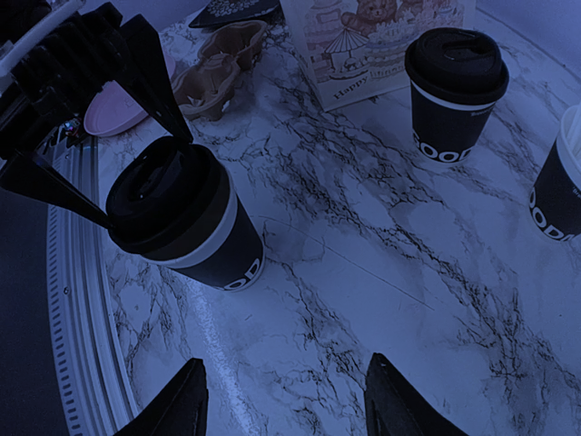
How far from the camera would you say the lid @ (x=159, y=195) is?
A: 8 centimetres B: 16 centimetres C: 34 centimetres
B

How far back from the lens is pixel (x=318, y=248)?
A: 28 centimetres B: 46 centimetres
A

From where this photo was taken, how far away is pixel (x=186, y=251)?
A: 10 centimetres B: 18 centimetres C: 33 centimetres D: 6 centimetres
B

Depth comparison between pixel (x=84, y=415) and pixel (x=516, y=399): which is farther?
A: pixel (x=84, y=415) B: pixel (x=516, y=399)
A

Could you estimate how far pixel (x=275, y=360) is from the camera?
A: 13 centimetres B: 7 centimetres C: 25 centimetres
C

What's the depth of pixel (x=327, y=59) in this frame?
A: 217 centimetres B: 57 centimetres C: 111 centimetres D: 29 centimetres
D

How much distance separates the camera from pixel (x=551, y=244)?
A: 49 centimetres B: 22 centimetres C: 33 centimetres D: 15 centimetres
B

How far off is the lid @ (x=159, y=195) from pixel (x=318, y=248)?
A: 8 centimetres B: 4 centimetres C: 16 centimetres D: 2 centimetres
C

